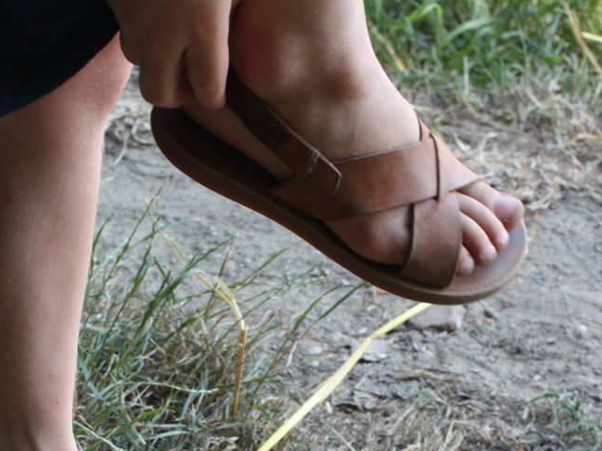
Operator: how far away is the brown leather sandal near (345, 197) from the camera in this shot
Robot: Approximately 72.2 centimetres
Operator: What depth would a depth sensor at the camera report for the sandal sole near (314, 233)?
Robot: Approximately 74.3 centimetres
Operator: dist the brown leather sandal near (345, 197) to the sandal sole near (314, 233)?
Robot: Approximately 2.8 centimetres
Operator: Give me the depth of the spot at pixel (346, 106).
Robot: Approximately 70.9 centimetres
Operator: Estimate the distance between the camera and the spot at pixel (23, 319).
Robot: Approximately 75.6 centimetres
Operator: What depth would a depth sensor at the camera report for the spot at pixel (265, 179)?
Robot: Approximately 72.8 centimetres
Operator: how far apart the spot at pixel (23, 319) and the spot at pixel (346, 106)
Robot: Approximately 17.8 centimetres
Operator: Need depth of the spot at pixel (274, 23) from the camera.
Robot: Approximately 66.7 centimetres
